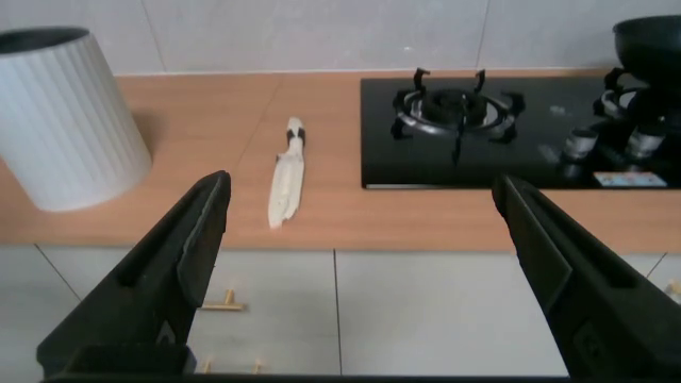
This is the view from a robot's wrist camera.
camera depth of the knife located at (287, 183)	459 mm.
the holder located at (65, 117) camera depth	402 mm.
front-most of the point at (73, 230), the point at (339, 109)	The point at (73, 230).
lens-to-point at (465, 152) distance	527 mm.
